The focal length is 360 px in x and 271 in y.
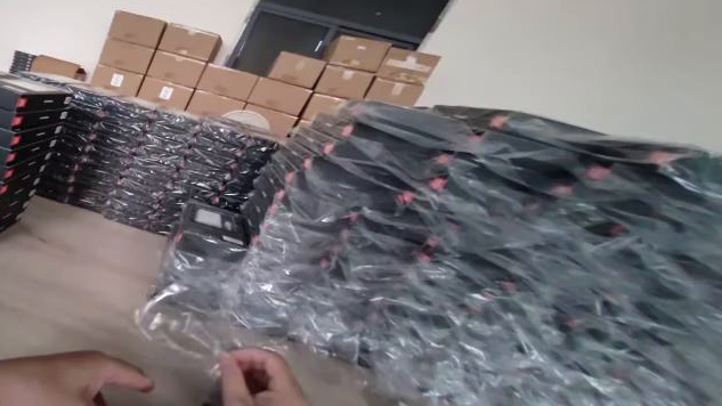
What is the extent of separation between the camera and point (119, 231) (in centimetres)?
66.0

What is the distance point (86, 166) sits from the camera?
614 millimetres

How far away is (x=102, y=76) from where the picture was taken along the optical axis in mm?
1884

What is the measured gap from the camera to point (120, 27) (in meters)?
1.76

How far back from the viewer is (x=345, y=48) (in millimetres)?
2235

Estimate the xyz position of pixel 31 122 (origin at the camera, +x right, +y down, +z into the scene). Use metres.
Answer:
(-0.404, -0.130, 0.349)

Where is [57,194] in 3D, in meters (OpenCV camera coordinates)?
(-0.608, 0.002, 0.625)

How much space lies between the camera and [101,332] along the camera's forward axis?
0.42m

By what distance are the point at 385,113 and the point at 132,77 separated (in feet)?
7.10

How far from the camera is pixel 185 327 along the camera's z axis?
0.48 meters

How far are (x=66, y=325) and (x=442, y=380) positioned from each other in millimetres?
502

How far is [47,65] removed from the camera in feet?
6.00

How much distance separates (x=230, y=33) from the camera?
215.2cm

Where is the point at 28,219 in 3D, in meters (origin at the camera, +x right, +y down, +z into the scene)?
(-0.578, 0.067, 0.521)
